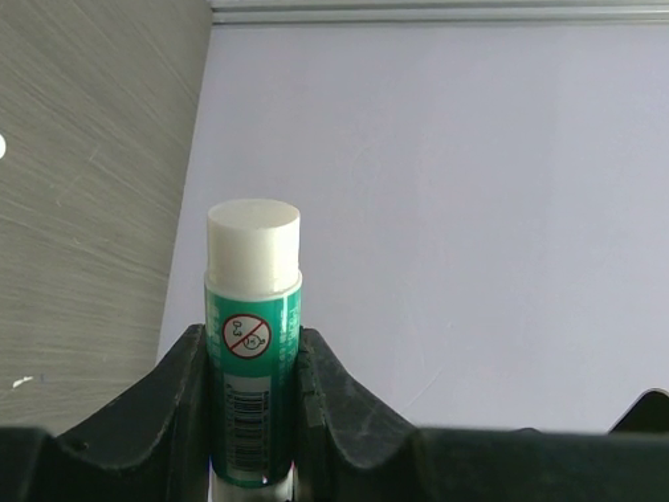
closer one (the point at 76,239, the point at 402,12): The point at 76,239.
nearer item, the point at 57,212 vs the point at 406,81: The point at 57,212.
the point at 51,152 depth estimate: 0.493 metres.
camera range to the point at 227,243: 0.107 metres.
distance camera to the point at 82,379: 0.572 metres.
